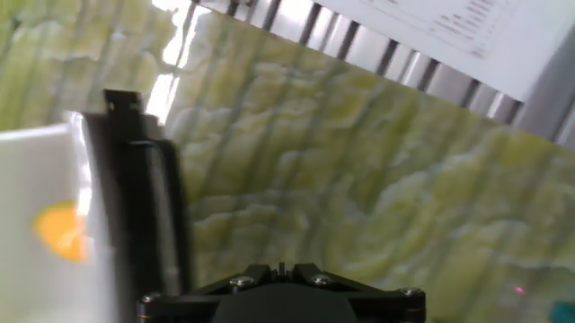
> How far from the camera would you say pixel <23, 270> is? Use centimeters. Return JSON.
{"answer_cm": 34}
> depth from camera for pixel <70, 240>
Use centimeters. Return JSON.
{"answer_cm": 32}
> the depth at pixel <444, 46>? Use centimeters. Return JSON.
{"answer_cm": 36}
> Camera-to-pixel <79, 290> range? Use centimeters. Return JSON.
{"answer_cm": 34}
> Depth to pixel <355, 201>, please. Use centimeters. Return JSON.
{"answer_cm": 39}
> How far away does pixel <51, 246> sit from the point where this was shot? Use centimeters. Return JSON.
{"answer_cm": 33}
> I need to know if pixel <492, 167> is closer than 70 cm to the camera. Return JSON.
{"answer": true}
